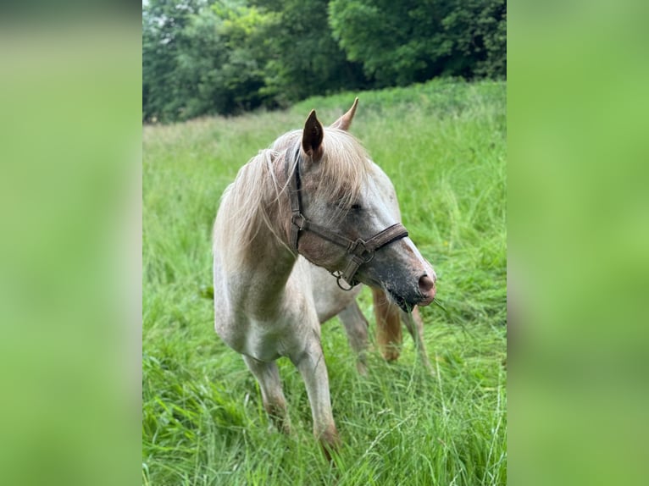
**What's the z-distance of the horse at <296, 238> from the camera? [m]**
Roughly 2.31 m

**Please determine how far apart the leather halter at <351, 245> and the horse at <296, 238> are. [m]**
Roughly 0.21 m

